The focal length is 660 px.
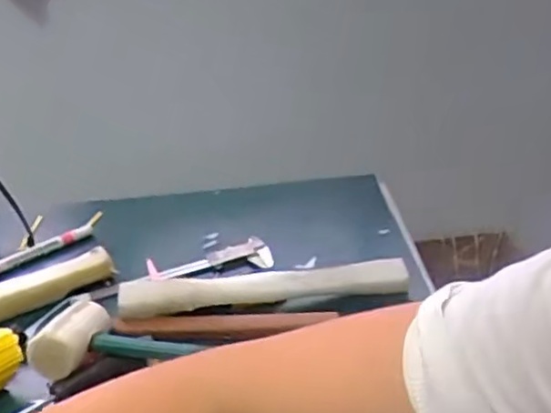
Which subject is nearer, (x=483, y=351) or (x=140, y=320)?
(x=483, y=351)

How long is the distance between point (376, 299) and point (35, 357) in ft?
1.13

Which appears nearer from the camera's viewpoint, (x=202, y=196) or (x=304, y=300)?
(x=304, y=300)

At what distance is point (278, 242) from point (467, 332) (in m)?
0.57

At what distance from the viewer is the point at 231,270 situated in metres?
0.78

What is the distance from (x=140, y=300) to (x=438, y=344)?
0.44 meters

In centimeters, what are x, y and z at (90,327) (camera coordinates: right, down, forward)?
(-17.5, 11.5, 62.4)

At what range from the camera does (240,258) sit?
31.37 inches

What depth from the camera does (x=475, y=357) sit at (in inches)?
10.51

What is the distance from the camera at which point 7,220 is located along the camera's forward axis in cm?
100.1

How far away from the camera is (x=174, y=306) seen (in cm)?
68.0

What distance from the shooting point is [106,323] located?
63.3cm

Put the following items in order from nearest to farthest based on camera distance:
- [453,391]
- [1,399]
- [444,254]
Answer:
[453,391]
[1,399]
[444,254]

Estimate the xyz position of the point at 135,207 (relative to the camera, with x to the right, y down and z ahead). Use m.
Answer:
(-0.195, 0.002, 0.915)

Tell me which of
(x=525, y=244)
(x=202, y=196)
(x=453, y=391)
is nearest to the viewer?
(x=453, y=391)

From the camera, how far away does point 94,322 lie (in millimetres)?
628

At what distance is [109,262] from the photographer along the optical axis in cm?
76.2

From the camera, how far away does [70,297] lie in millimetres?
732

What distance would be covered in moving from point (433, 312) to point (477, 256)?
4.124ft

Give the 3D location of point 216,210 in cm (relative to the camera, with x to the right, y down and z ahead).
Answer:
(-8.2, 0.6, 91.7)

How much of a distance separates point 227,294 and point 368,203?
0.989 ft

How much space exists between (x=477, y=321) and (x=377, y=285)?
43.4cm

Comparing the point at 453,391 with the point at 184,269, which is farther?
the point at 184,269
